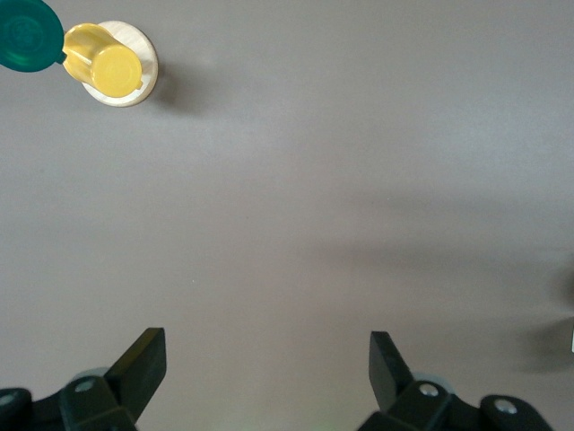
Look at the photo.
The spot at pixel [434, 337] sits 0.632 metres from the camera.
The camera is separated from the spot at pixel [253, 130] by 0.579 metres.
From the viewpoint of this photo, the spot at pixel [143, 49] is 0.550 metres away.
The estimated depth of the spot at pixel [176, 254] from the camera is 0.625 metres.
